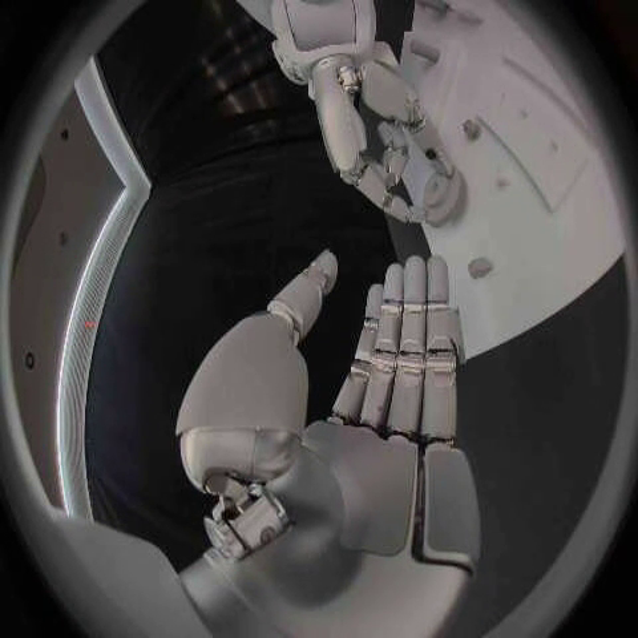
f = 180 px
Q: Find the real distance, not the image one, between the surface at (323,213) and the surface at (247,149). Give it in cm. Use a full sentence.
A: Measured point to point, the surface at (323,213) and the surface at (247,149) are 90.7 centimeters apart.
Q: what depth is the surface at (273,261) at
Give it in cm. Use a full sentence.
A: The depth of the surface at (273,261) is 70.8 centimeters.
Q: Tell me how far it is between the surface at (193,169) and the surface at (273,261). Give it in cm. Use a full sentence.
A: The Euclidean distance from the surface at (193,169) to the surface at (273,261) measures 119.3 centimeters.
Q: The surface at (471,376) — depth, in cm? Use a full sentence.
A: The photo places the surface at (471,376) at a depth of 16.2 centimeters.
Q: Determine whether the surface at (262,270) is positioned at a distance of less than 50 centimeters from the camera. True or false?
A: false
